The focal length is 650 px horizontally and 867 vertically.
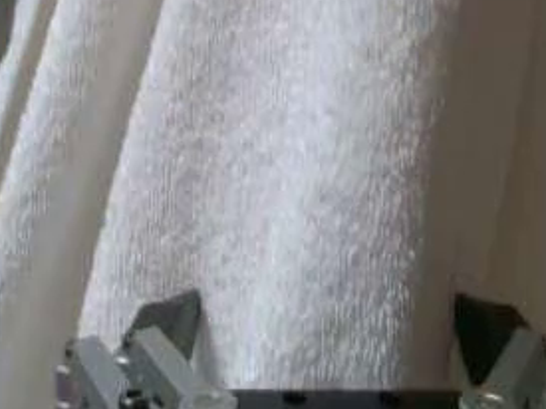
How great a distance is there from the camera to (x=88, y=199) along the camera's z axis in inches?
9.51

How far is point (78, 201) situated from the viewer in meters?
0.239

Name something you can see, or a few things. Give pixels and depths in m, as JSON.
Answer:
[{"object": "hanging towel", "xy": [308, 18], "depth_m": 0.223}]

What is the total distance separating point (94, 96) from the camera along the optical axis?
24.0 centimetres

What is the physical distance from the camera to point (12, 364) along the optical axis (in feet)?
0.763

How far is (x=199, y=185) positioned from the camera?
0.220 m

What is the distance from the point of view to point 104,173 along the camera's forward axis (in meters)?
0.243

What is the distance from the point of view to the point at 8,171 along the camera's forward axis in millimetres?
235
